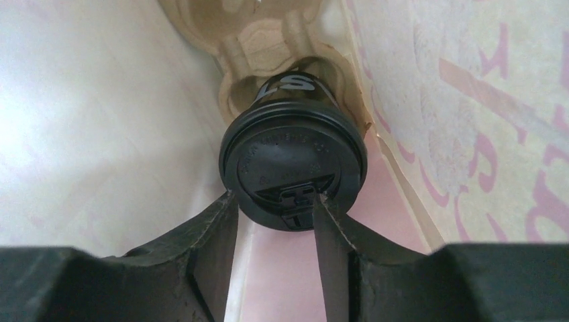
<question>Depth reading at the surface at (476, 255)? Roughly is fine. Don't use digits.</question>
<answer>Three centimetres</answer>
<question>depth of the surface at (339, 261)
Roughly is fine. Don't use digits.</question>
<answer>Nine centimetres</answer>
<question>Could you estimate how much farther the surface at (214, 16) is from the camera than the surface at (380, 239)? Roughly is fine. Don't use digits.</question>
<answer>Sixteen centimetres</answer>
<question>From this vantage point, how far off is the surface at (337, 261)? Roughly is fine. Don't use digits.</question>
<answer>Nine centimetres</answer>
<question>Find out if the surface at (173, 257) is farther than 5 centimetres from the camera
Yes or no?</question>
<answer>Yes</answer>
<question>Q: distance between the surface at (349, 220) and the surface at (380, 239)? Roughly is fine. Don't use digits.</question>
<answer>Two centimetres</answer>
